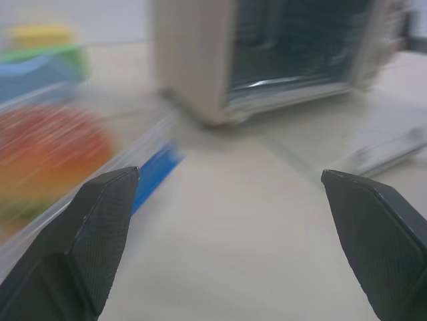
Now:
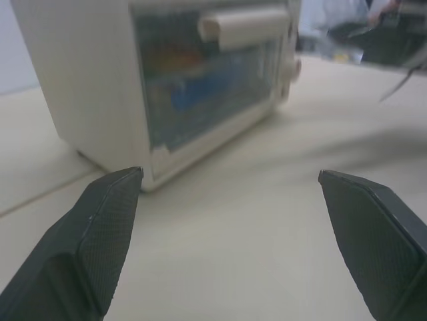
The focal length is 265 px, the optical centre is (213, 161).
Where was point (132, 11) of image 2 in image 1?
out of view
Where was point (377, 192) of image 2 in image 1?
on the gripper
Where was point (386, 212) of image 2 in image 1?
on the gripper
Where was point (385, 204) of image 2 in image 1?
on the gripper
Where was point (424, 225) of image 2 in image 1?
on the gripper
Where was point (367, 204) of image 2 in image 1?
on the gripper
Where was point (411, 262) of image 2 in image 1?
on the gripper
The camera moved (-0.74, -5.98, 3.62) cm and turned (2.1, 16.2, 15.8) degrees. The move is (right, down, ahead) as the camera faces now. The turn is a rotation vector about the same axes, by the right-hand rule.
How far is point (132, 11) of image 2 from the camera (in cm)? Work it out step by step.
In image 1: out of view, so can't triangulate
Estimated depth ≈ 17.0 cm
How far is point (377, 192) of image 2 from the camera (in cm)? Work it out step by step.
In image 1: it moves with the camera, so can't triangulate
Estimated depth ≈ 7.2 cm
